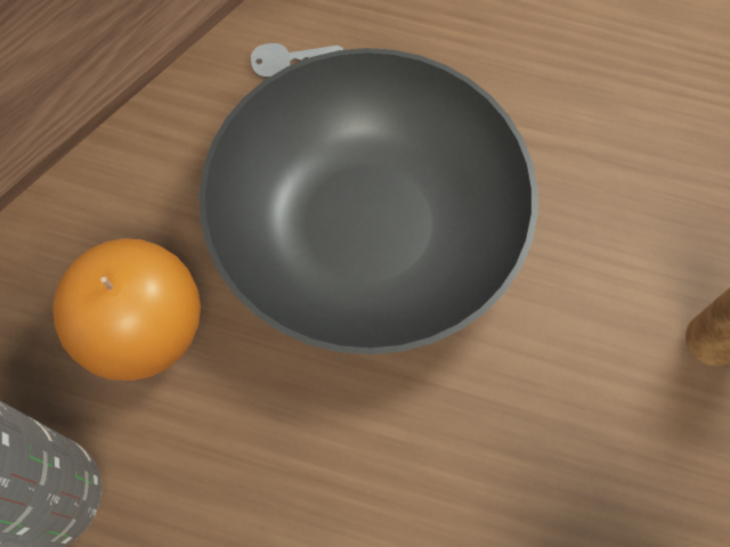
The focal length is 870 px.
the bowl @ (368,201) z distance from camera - 45.6 cm.
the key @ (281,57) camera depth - 48.9 cm.
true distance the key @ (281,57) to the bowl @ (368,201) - 10.2 cm.
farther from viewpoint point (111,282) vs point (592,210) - Point (592,210).
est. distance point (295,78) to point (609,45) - 18.4 cm.
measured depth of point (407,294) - 43.7 cm.
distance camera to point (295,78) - 44.6 cm.
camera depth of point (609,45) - 49.5 cm.
